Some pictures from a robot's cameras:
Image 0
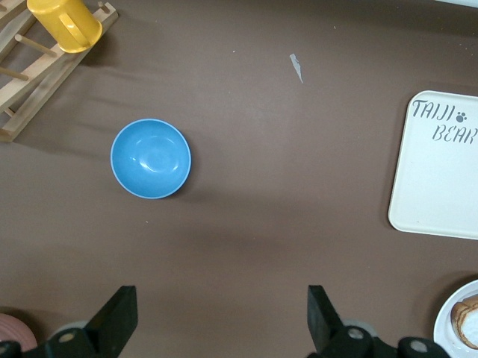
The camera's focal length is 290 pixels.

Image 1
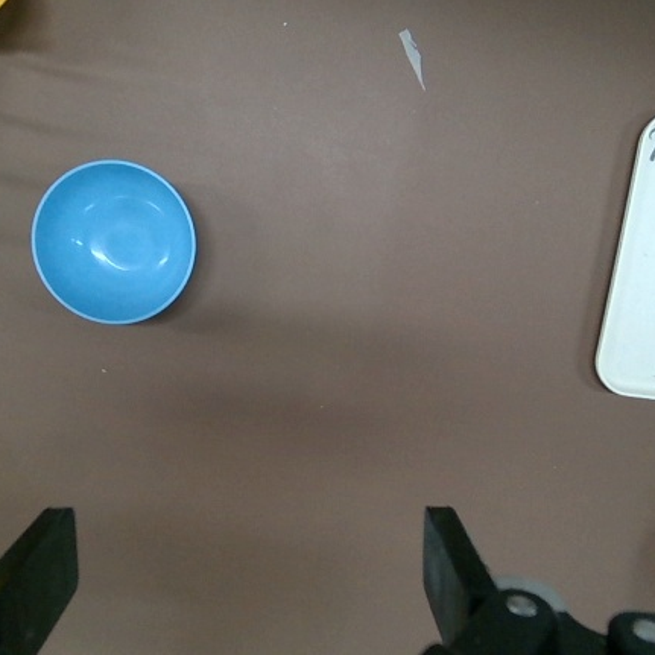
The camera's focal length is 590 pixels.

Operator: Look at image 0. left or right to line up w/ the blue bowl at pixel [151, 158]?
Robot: left
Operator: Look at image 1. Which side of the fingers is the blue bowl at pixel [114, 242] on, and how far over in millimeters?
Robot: left by 146
